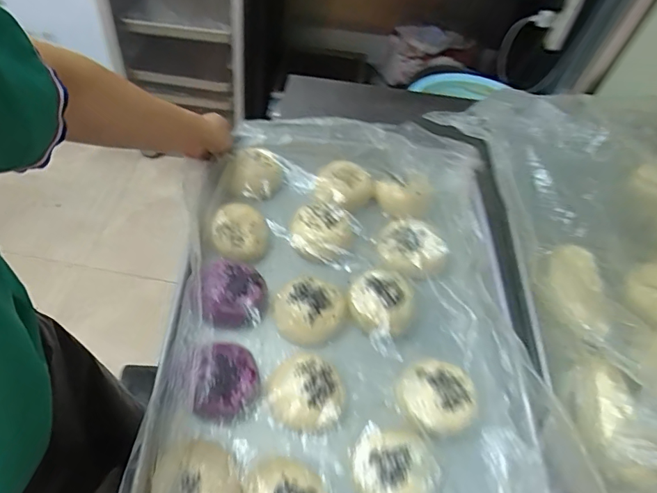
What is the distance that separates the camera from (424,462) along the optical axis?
451 mm

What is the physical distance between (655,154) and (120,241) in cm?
161.6

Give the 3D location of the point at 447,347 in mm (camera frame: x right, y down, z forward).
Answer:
(136, 122, 551)

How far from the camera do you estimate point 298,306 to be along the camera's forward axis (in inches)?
21.73

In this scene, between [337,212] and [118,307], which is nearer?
[337,212]

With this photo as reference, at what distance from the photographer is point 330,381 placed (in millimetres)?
501

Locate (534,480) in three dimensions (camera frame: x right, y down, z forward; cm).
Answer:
(19.5, 22.9, 45.2)

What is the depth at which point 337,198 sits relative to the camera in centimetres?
67.3

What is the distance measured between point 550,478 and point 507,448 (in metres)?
0.043

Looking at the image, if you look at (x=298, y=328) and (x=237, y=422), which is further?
(x=298, y=328)

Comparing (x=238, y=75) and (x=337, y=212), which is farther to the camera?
(x=238, y=75)

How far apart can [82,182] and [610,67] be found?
1.792 metres

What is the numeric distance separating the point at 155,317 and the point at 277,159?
1.057m

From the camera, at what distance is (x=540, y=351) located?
58.7 centimetres

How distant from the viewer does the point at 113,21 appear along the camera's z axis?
1.616 meters

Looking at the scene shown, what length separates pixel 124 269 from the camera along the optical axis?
1.642 metres

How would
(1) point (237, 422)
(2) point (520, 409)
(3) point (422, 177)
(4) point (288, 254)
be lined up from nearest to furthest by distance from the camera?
(1) point (237, 422)
(2) point (520, 409)
(4) point (288, 254)
(3) point (422, 177)

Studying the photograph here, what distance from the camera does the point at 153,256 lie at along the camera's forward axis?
1695 mm

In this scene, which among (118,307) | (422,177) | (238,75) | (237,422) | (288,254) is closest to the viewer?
(237,422)

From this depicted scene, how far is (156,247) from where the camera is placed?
1.722 m

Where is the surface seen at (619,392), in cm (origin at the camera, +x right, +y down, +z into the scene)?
(32.6, 17.0, 55.8)

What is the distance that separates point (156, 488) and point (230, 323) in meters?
0.203

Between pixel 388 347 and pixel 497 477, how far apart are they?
170 millimetres
